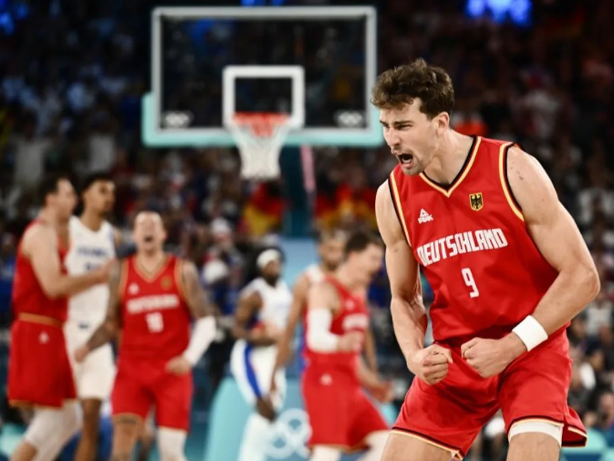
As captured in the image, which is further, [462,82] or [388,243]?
[462,82]

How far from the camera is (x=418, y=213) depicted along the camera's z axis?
9.45 m

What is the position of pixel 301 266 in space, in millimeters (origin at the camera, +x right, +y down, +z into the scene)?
(-73, 447, 27766)

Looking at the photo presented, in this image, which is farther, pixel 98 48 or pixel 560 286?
pixel 98 48

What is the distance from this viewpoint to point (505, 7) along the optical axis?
4312cm

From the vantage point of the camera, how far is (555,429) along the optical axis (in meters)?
8.86

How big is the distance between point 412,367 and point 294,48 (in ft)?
51.4

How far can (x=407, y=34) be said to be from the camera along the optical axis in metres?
39.5

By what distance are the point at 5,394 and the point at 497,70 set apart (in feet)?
58.1

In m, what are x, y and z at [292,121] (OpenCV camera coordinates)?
(-0.16, -1.20, 24.36)

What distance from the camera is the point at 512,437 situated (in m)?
8.92

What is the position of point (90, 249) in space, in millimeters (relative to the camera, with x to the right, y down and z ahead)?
(-1651, 144, 16956)

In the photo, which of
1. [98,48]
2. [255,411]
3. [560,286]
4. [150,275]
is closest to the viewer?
[560,286]

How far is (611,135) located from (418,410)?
2712 cm

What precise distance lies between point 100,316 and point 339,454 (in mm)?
2293

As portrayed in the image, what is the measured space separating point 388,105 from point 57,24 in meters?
29.3

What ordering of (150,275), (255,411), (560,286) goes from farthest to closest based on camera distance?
(255,411), (150,275), (560,286)

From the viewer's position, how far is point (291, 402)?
2167 centimetres

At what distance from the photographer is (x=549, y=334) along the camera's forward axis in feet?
29.4

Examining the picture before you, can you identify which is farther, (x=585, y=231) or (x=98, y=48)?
(x=98, y=48)

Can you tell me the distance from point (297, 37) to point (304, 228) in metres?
4.65

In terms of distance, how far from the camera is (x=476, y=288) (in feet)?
30.3

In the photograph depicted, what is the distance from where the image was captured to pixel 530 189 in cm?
894
